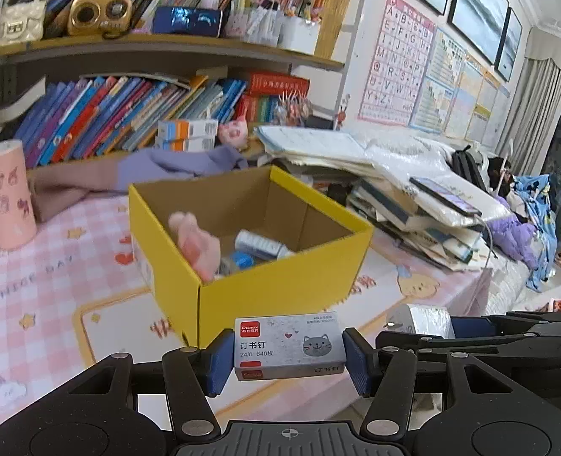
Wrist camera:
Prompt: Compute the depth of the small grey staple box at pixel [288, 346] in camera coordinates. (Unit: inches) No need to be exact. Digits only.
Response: 5

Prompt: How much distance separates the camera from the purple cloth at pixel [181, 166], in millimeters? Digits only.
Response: 695

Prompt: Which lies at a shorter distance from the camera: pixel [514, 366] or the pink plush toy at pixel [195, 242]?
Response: pixel [514, 366]

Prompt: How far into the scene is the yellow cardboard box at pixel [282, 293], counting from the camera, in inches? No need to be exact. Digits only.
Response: 13

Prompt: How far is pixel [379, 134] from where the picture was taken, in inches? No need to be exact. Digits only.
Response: 59

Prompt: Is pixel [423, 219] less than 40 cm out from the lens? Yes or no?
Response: No.

